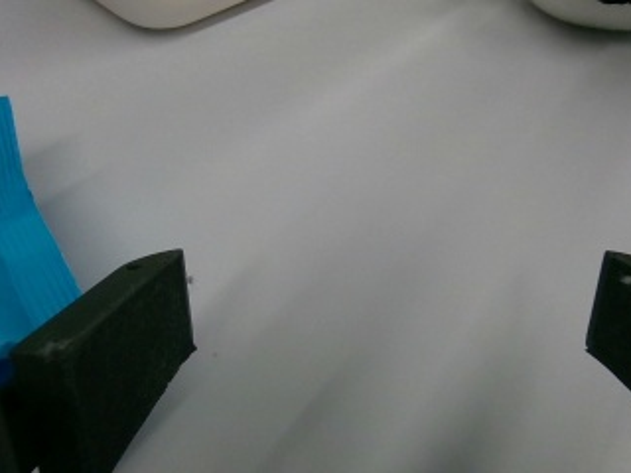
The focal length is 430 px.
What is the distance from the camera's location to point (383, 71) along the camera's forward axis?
0.754 ft

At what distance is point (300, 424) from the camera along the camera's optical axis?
0.419ft

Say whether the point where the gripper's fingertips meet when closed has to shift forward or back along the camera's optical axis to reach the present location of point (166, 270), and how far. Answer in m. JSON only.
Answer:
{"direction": "back", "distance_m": 0.027}

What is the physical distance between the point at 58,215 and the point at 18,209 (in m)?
0.05

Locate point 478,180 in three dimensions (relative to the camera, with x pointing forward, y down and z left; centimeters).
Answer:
(18.1, -2.4, -7.1)

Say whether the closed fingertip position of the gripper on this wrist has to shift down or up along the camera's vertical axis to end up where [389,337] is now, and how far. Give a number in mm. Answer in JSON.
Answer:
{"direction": "down", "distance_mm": 26}

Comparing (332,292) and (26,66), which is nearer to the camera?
(332,292)

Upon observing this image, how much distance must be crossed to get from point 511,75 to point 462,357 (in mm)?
166

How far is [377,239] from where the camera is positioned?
16.6 cm

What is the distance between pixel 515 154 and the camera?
0.19 metres

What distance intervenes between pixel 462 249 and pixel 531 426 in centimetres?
6.5

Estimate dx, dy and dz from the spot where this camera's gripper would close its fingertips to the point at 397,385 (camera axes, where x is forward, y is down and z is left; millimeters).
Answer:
(20, 39, -7)

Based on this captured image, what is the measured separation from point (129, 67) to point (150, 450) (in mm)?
195

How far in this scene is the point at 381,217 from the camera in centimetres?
17.2

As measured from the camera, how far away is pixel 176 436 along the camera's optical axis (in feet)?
0.42

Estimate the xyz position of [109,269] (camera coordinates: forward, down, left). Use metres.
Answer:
(0.163, 0.012, 0.075)

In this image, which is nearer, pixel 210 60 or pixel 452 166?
pixel 452 166

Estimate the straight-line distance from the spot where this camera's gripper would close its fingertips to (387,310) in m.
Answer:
0.04

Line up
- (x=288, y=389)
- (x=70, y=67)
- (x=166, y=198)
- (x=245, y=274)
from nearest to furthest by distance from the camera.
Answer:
(x=288, y=389)
(x=245, y=274)
(x=166, y=198)
(x=70, y=67)

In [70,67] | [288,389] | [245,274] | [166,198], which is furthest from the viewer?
[70,67]

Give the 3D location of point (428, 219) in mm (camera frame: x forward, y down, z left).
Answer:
(170, -7, -46)

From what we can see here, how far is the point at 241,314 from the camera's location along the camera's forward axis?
0.492 ft

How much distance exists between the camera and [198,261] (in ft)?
0.54

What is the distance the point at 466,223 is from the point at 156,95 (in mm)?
164

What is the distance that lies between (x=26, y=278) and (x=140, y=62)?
163 millimetres

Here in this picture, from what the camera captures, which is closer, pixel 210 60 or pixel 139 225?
pixel 139 225

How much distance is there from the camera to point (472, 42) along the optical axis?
245mm
